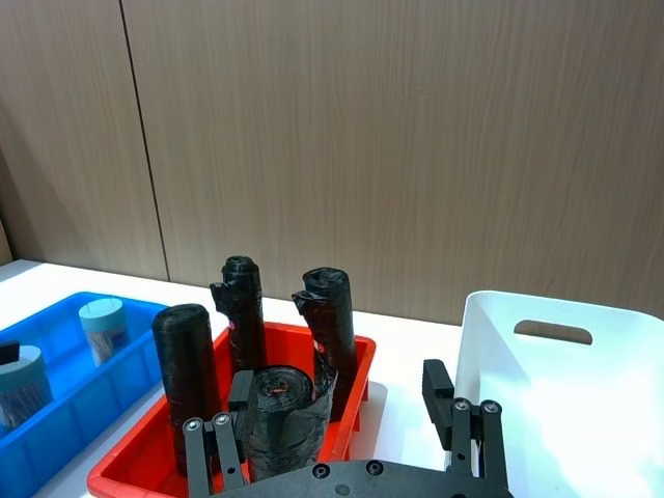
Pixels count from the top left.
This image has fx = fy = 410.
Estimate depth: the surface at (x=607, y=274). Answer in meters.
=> 0.529 m
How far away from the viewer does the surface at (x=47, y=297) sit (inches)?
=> 27.9 in
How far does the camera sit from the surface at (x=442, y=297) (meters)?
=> 0.611 m
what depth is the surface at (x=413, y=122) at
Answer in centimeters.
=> 53.5 cm
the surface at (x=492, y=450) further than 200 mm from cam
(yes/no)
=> no
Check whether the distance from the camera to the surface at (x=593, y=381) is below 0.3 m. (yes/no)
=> no
